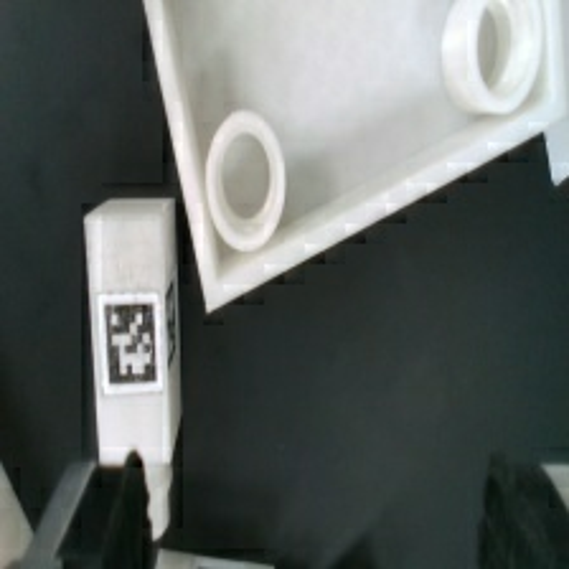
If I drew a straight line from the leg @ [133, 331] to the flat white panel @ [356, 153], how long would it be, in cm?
A straight line from the leg @ [133, 331] to the flat white panel @ [356, 153] would be 11.2 cm long.
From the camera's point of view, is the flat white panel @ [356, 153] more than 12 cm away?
Yes
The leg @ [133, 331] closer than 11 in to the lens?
Yes
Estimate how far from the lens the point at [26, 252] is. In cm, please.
The distance between the lens and the point at [26, 252] is 18.7 cm.
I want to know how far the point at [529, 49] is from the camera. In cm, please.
The estimated depth of the point at [529, 49] from the camera is 17.3 cm.
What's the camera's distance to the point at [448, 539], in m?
The estimated depth of the point at [448, 539] from the camera is 0.231 m.
